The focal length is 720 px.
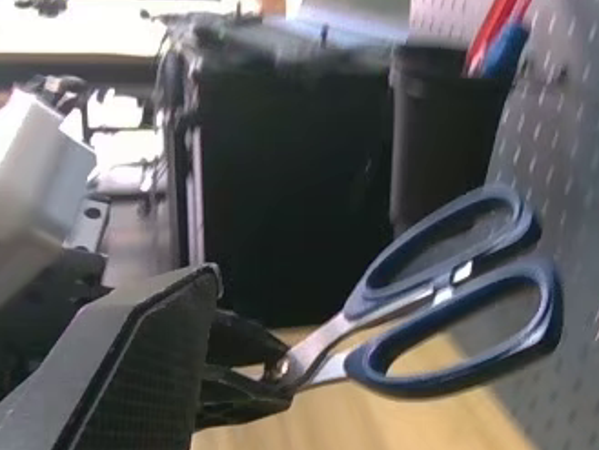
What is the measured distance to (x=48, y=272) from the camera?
225mm

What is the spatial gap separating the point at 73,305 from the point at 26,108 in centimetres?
6.1

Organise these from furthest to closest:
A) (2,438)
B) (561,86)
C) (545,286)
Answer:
1. (561,86)
2. (545,286)
3. (2,438)

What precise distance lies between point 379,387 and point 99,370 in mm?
146

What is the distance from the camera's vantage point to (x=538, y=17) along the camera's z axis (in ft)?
1.519

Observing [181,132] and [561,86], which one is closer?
[561,86]

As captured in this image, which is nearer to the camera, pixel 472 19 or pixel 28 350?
pixel 28 350

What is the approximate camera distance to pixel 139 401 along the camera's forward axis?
80 mm

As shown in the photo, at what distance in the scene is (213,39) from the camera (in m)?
0.895

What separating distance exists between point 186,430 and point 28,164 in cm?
11.4

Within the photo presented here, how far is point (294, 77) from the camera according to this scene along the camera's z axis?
2.834 feet

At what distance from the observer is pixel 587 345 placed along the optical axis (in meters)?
0.426

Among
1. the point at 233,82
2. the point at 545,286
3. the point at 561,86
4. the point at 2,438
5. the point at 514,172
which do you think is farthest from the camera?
the point at 233,82

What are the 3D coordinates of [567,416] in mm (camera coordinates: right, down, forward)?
(177, 127, 454)

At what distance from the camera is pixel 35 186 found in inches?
7.26

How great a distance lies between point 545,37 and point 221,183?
51.5 cm

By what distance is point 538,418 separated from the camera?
49.5cm

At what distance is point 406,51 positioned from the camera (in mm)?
481

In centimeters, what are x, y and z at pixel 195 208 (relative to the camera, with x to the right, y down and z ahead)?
(-13.0, -2.1, 95.3)

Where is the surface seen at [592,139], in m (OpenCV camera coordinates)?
(0.174, -0.051, 0.406)

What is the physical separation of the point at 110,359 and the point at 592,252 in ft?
1.277

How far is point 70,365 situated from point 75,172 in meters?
0.132

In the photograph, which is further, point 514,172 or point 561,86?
point 514,172
